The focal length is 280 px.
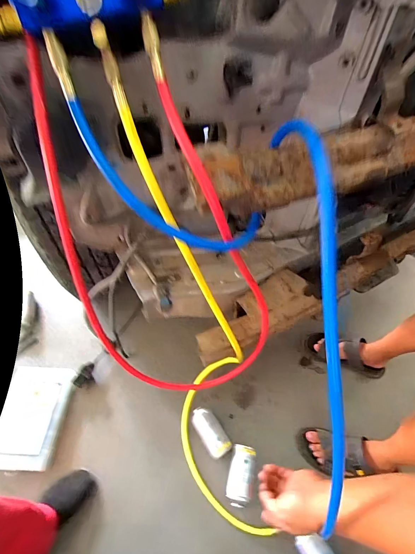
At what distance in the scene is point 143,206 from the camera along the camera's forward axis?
0.952ft

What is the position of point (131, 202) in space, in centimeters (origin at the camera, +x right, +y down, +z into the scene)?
(-7.7, -7.6, 28.8)

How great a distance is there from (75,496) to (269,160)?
949 millimetres

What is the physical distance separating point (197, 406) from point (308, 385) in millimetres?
384

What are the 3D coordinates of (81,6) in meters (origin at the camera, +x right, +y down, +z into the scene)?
(-0.107, -0.229, 0.239)

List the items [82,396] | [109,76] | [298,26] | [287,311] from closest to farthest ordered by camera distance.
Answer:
[109,76]
[298,26]
[287,311]
[82,396]

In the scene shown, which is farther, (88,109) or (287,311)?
(287,311)

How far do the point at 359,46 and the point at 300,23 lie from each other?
0.254 ft

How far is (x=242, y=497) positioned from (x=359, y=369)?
1.827 ft

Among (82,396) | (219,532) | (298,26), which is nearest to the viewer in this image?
(298,26)

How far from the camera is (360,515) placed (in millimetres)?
328

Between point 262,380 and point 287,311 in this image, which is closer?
point 287,311

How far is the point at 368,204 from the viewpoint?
55.0 centimetres

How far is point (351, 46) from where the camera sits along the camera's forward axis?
34.1 cm

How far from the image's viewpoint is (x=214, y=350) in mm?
535

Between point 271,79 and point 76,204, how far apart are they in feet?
1.20

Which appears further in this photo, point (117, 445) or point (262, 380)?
point (262, 380)

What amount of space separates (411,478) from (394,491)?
0.079ft

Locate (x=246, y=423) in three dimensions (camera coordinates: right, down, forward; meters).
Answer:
(0.122, 0.462, 0.886)

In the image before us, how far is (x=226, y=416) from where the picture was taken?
2.940ft

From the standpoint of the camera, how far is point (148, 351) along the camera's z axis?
3.228ft

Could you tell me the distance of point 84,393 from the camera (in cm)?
92.0

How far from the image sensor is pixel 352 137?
36.6cm
